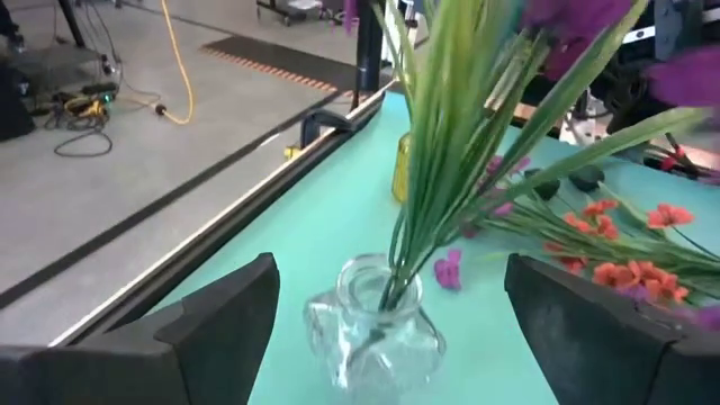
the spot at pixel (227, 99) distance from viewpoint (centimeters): 244
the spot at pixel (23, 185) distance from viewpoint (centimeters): 166
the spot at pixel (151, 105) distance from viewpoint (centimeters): 232
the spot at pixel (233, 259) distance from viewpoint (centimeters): 35
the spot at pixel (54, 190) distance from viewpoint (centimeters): 164
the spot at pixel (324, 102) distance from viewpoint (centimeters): 249
